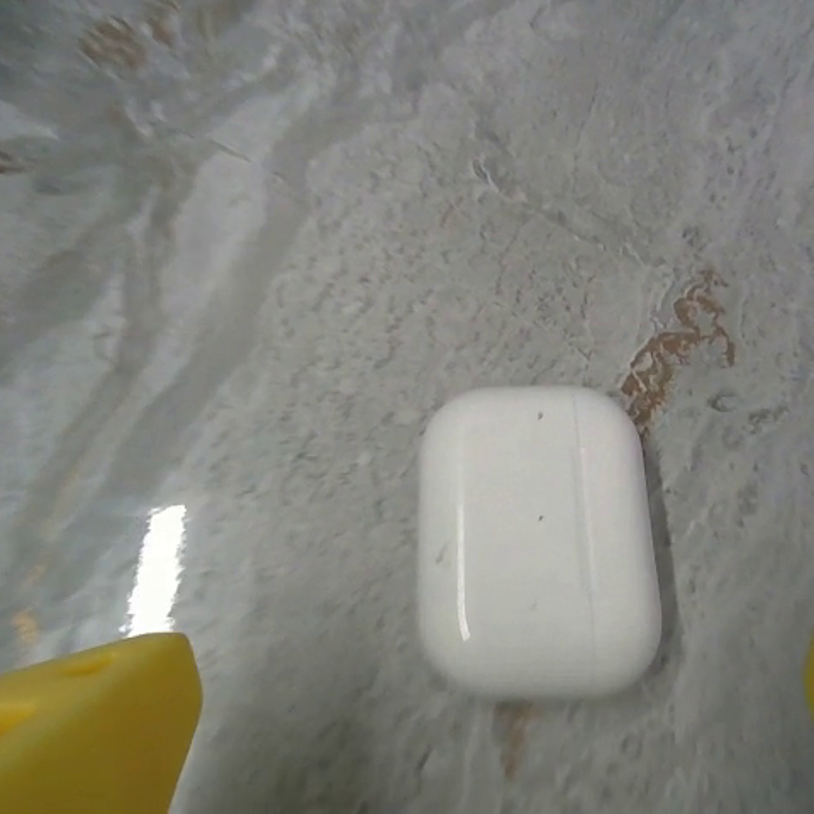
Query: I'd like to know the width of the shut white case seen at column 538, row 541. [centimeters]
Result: 4.3
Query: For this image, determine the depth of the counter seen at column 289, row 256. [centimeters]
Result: 16.2
